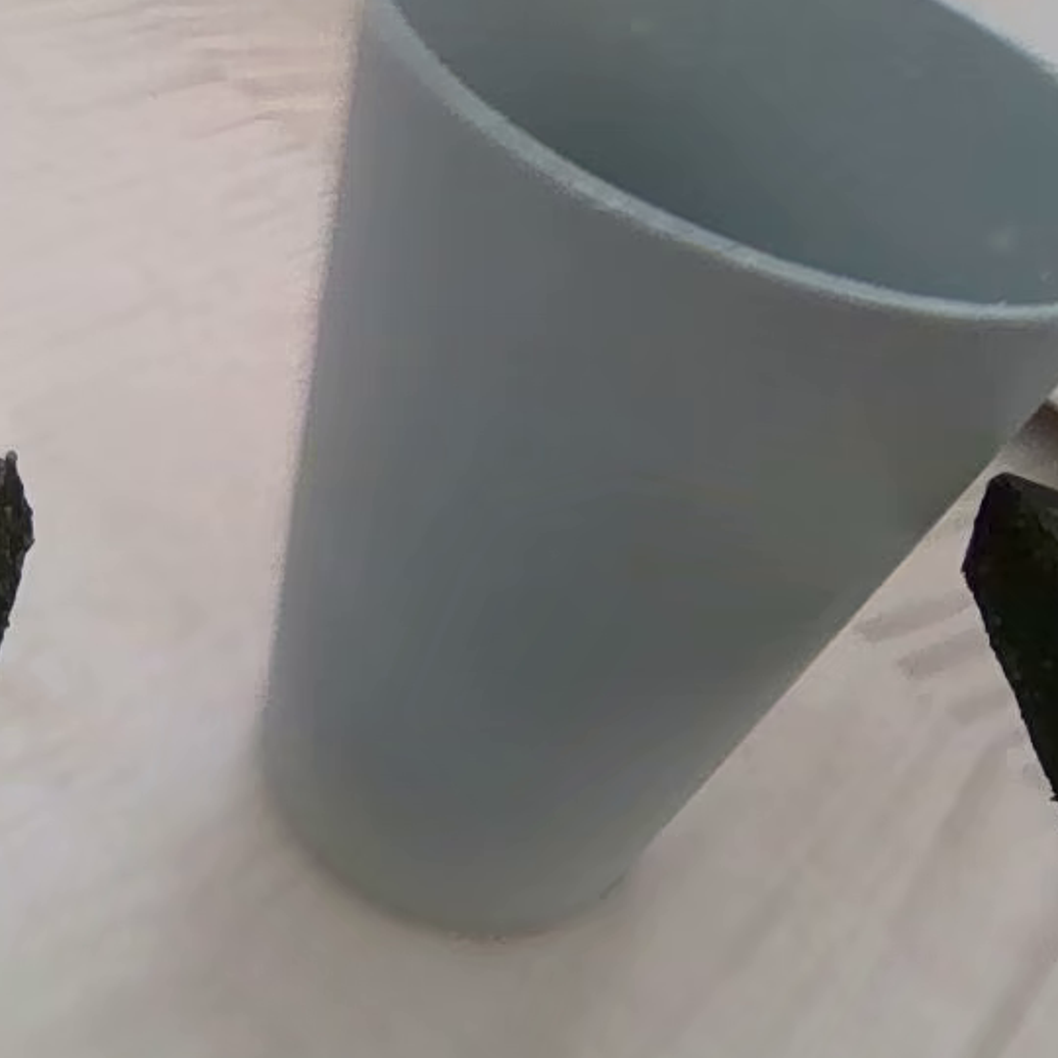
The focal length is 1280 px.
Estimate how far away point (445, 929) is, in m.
0.188
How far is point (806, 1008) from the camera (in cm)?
19.1
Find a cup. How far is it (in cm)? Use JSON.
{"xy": [635, 422], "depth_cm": 11.6}
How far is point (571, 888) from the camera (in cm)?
18.4
